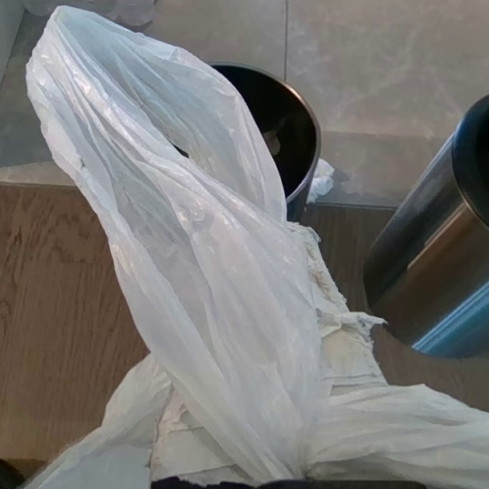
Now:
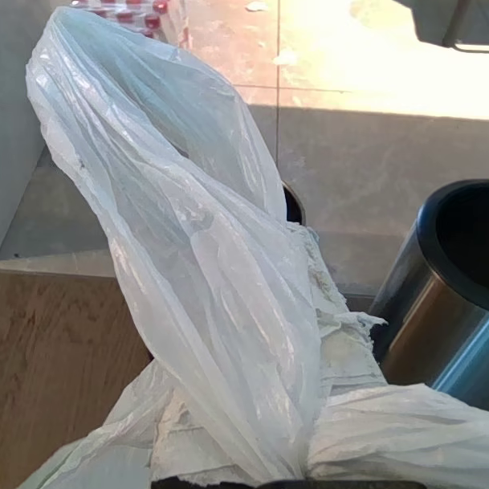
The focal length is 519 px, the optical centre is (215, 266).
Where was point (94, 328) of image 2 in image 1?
[86, 246]
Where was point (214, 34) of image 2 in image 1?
out of view
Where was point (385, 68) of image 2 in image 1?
out of view
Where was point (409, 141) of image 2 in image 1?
[440, 19]
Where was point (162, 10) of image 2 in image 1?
out of view
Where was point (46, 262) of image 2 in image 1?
[30, 172]
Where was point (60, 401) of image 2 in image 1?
[54, 326]
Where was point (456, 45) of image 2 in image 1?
out of view
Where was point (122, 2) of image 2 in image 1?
out of view
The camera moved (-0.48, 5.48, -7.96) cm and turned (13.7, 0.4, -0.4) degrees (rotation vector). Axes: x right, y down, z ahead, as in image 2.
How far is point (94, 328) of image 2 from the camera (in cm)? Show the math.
Match in image 1: (86, 246)
Lens distortion: small
With the camera's turn undone = (86, 246) rotated by (-13.7, -0.4, 0.4) degrees = (79, 371)
Parallax in y = 371 - 328 = 43 px
Pixels from centre = 371 - 266 = 105 px
Depth = (focal length * move down - pixels from centre * move ahead) / parallax = (519 * 5.48 - 105 * (-7.96)) / 43 = (2844.12 - (-835.8)) / 43 = 3679.92 / 43 = 85.6 cm
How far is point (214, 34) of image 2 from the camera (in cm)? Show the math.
Match in image 1: out of view, so can't triangulate
Estimated depth: about 146.1 cm
